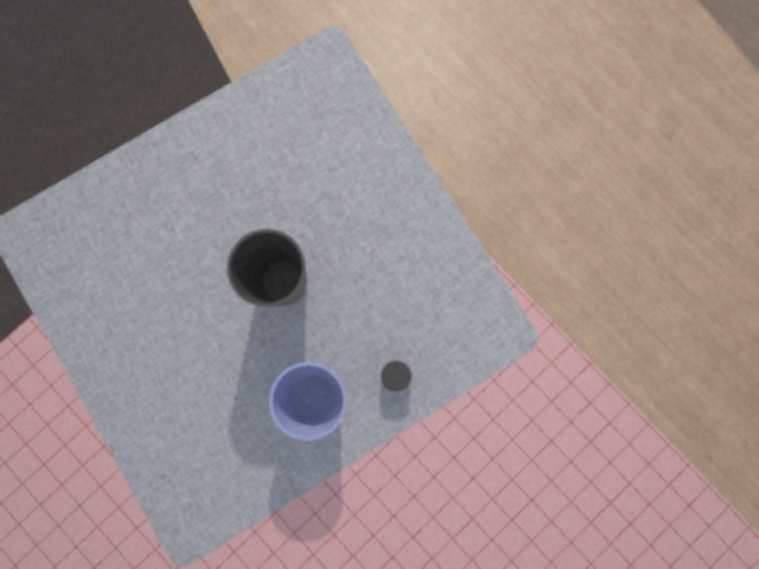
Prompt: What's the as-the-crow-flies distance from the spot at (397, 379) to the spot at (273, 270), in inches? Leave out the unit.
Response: 6.9

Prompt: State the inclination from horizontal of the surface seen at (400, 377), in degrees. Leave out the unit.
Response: 0

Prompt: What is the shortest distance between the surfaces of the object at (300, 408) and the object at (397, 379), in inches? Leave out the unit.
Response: 1.7

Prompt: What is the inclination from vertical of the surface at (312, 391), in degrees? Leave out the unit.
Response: 90

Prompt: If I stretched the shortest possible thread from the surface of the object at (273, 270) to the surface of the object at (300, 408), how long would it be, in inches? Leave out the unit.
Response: 2.3

